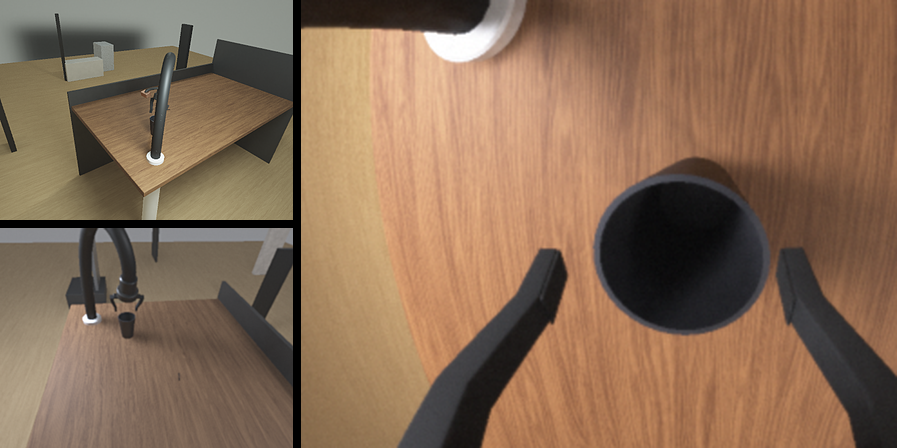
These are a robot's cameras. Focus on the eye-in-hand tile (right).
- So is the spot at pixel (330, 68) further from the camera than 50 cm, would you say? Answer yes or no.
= yes
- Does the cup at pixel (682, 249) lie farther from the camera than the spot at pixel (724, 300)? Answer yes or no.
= yes
